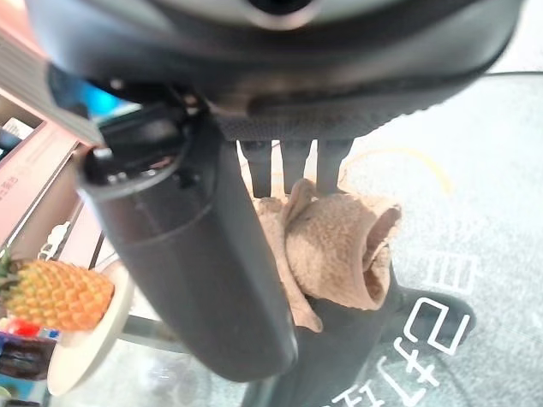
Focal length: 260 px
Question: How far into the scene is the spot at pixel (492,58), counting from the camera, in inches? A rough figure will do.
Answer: Roughly 2 inches.

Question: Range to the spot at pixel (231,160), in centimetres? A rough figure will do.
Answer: Somewhere near 7 centimetres.

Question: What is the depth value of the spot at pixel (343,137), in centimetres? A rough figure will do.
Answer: The depth is 8 centimetres.

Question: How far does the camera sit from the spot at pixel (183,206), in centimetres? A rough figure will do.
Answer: 5 centimetres.

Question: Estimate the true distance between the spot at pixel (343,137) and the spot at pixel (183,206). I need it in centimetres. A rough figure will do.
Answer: Roughly 5 centimetres in a straight line.

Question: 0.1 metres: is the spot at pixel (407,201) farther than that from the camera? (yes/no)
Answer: Yes.

